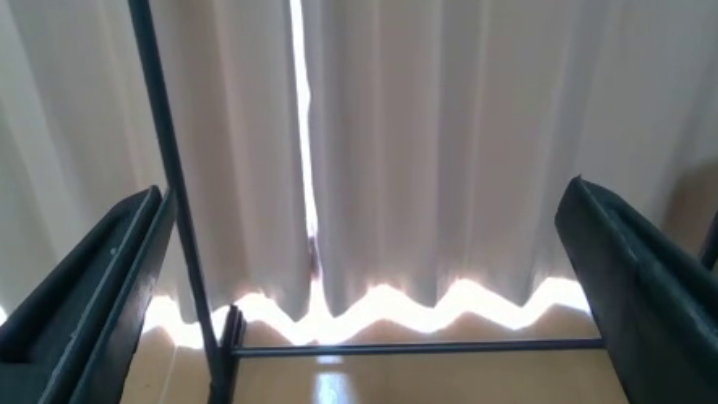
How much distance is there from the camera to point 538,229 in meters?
0.962

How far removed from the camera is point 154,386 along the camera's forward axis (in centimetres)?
91.5

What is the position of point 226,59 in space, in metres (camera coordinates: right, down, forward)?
(-0.210, -0.224, 0.832)

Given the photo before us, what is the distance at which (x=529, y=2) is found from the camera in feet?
2.550

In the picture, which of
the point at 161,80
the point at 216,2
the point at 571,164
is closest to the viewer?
the point at 161,80

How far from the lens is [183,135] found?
2.837 feet

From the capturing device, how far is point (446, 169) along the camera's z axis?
2.974 feet

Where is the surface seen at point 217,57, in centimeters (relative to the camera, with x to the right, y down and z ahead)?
(-22.4, -22.7, 83.4)

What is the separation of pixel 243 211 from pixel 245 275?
5.92 inches

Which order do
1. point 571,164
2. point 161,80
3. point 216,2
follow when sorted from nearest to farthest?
1. point 161,80
2. point 216,2
3. point 571,164

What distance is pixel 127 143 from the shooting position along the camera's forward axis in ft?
2.886

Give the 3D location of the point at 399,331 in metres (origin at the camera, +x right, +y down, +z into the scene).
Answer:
(0.077, 0.255, 1.037)

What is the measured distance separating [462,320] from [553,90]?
1.550 ft

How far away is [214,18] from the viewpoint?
31.59 inches

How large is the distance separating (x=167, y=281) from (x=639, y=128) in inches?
35.32

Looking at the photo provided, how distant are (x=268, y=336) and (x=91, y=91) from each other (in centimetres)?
54.4

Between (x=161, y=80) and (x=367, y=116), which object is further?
(x=367, y=116)

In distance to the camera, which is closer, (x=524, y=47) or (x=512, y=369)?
(x=524, y=47)

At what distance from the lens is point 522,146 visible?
89.2 centimetres

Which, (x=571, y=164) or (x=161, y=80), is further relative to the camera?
(x=571, y=164)

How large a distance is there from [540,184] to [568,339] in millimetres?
314

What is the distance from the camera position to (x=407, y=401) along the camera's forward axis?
906 millimetres

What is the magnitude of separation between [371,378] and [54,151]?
67.0 cm
